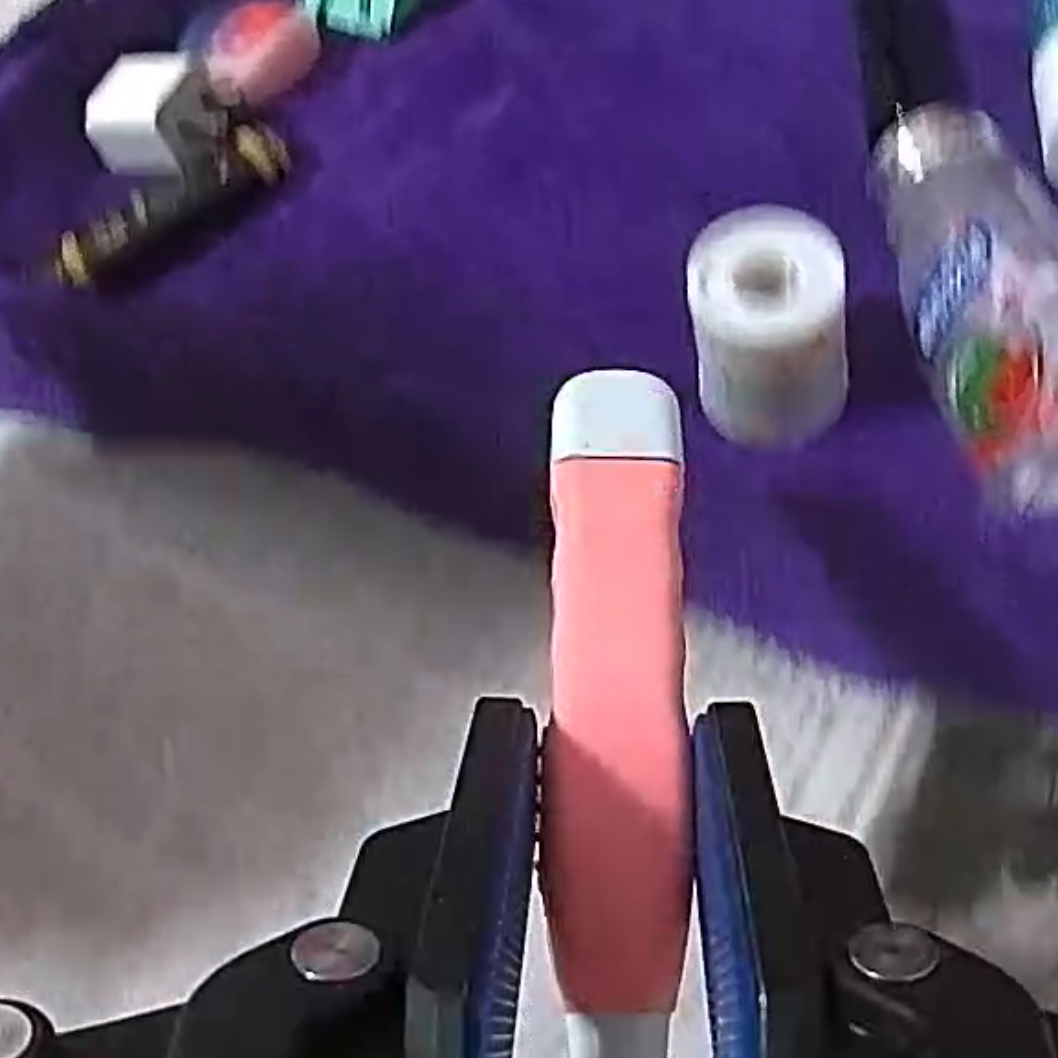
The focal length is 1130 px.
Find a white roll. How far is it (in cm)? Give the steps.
Location: (769, 272)
Edges: (695, 329), (843, 324)
Size in pixels = √((843 - 695)² + (329 - 324)²) = 148 px
Physical size ≈ 2.6 cm
Depth = focal length × physical size / size in pixels = 1130 × 2.6 / 148 = 19.9 cm
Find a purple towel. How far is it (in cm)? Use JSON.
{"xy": [637, 65], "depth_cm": 28.3}
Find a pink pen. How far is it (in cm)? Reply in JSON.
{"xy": [615, 769], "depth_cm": 11.5}
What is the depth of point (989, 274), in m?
0.19
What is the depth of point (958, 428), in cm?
19.5
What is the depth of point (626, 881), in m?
0.11
